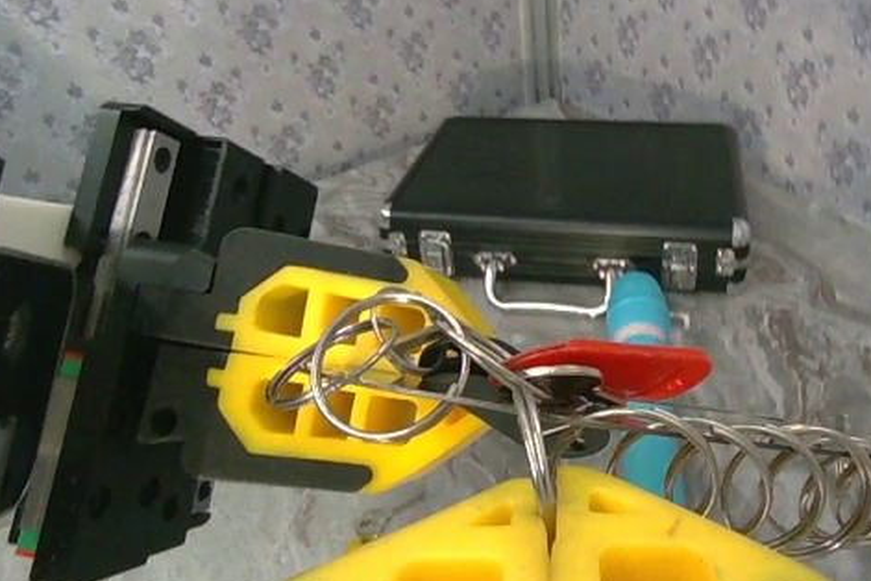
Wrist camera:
1. The red key is staying where it is; to get the black case at [566, 195] there, must it go farther from the camera or closer to it?
Closer.
2. If the robot picked up the black case at [566, 195] and carried it over to the red key, would it move up or down in the image?
Down.
3. Which way should someone move the red key so it appears centred left-to-right in the photo, with the camera unchanged?
Left.
